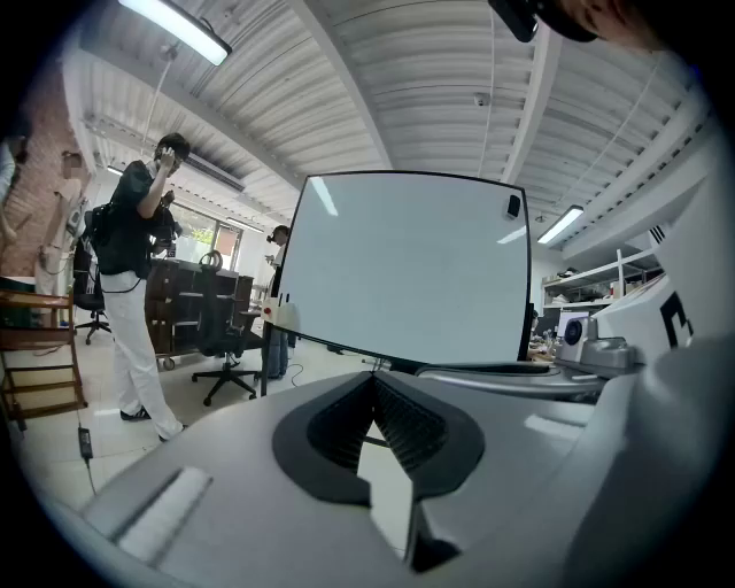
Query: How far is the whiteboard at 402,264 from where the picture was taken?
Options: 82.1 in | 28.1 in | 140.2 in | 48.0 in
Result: 28.1 in
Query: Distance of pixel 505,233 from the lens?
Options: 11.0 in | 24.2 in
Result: 24.2 in
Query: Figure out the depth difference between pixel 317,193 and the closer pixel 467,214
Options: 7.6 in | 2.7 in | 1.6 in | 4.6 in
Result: 7.6 in
